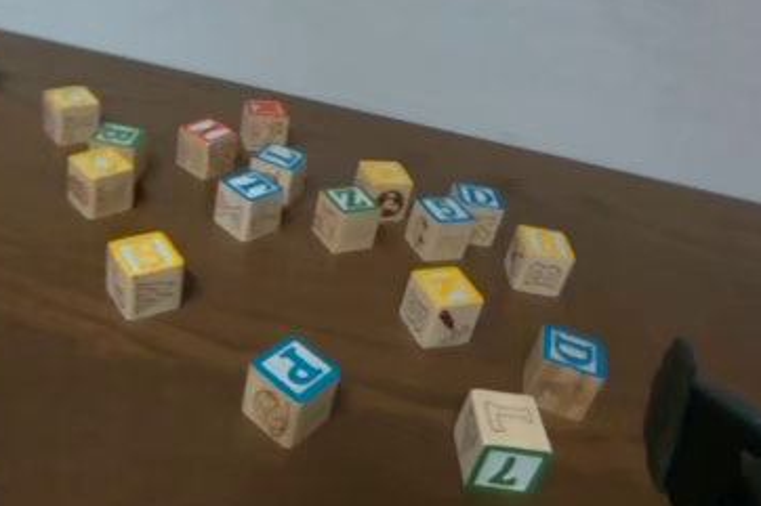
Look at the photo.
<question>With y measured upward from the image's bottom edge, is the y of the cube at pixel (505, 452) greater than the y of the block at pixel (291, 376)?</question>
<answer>No</answer>
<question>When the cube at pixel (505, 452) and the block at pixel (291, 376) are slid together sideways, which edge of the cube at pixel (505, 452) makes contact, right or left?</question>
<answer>Left</answer>
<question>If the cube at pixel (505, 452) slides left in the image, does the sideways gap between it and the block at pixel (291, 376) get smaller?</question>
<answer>Yes</answer>
